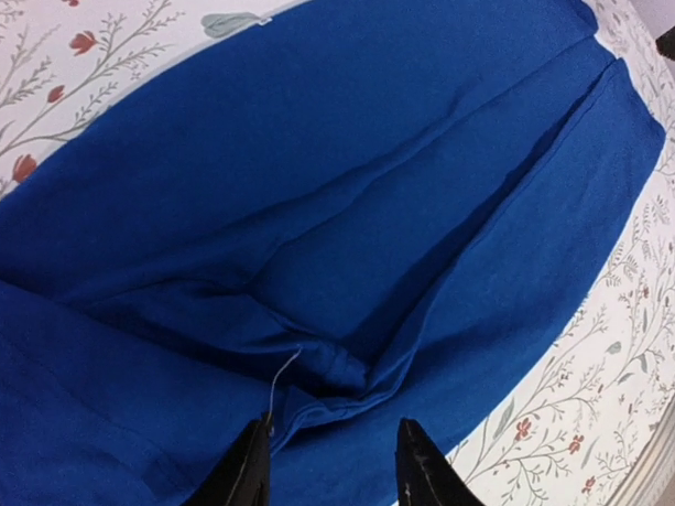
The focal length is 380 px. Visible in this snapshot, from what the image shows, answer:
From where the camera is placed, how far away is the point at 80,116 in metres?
0.146

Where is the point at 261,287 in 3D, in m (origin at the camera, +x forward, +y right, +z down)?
(0.163, -0.033, 0.015)

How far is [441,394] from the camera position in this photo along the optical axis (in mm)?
172

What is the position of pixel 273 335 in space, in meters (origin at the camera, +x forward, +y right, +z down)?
(0.157, -0.027, 0.035)

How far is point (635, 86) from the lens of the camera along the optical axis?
0.291 meters

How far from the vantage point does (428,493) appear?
0.062m

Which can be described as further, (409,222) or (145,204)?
(409,222)

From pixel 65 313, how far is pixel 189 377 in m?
0.061

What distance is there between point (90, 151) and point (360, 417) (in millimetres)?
173

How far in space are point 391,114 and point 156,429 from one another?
18.7cm

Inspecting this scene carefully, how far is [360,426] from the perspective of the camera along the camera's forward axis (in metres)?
0.159

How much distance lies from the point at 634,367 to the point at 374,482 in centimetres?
26.6

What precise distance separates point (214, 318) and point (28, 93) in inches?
6.12

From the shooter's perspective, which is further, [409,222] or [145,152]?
[409,222]

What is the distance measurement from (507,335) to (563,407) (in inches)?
3.77

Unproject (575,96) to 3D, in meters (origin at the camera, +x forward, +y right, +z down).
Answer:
(0.241, 0.191, -0.124)

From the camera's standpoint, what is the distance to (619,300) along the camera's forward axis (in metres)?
0.249

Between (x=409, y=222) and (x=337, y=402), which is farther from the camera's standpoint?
(x=409, y=222)

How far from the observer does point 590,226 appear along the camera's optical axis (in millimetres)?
228

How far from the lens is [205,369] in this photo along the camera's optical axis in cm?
14.3

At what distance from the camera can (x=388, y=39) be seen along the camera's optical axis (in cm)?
18.8
